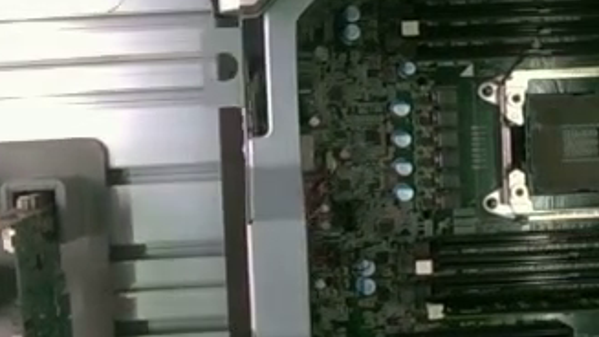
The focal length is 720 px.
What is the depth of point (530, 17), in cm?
35.6
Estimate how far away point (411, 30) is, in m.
0.339
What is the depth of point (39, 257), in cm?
30.7
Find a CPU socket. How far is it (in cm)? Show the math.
Location: (577, 129)
Endpoints: (572, 68), (577, 216)
Span in pixels = sqrt((577 - 572)^2 + (216 - 68)^2) = 148 px
Physical span: about 7.4 cm
Distance from the camera = focal length * physical span / span in pixels = 720 * 7.4 / 148 = 36.0 cm
